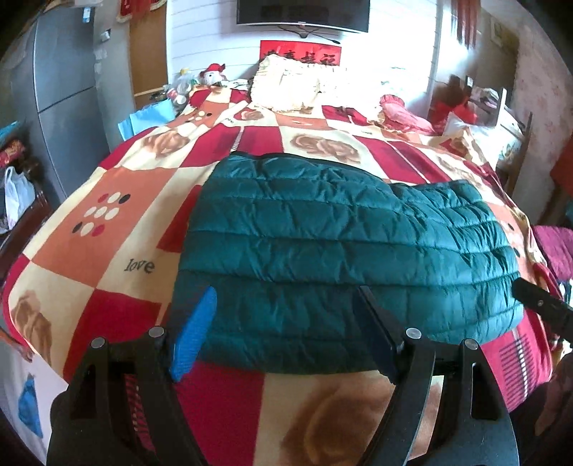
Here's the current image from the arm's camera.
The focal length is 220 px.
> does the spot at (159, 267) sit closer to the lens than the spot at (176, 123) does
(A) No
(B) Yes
(B)
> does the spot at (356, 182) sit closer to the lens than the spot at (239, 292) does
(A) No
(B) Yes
(A)
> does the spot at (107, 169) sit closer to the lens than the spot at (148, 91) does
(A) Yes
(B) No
(A)
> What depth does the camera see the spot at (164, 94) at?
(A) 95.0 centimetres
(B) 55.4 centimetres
(A)
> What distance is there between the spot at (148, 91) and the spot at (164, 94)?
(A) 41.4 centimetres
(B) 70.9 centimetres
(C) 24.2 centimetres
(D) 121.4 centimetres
(A)
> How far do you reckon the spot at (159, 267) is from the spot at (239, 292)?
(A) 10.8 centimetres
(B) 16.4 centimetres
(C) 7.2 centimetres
(B)
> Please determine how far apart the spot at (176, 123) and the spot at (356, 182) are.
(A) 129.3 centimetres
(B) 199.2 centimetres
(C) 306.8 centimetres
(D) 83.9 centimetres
(D)
